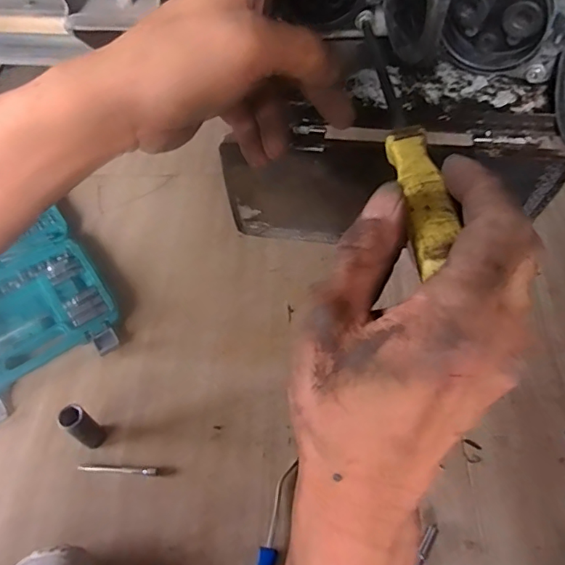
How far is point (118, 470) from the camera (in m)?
0.595
